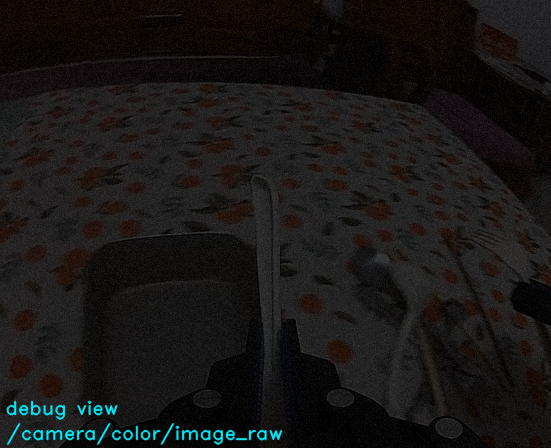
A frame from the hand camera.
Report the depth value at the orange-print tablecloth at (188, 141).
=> 454 mm
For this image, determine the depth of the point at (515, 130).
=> 1176 mm
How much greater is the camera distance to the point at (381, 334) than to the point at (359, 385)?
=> 39 mm
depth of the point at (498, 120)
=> 1255 mm
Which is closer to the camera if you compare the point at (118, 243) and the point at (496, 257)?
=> the point at (118, 243)
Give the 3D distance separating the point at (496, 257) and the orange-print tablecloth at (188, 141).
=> 439 mm
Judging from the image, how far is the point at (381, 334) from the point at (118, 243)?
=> 226 mm
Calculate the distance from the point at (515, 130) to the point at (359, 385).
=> 1428 mm
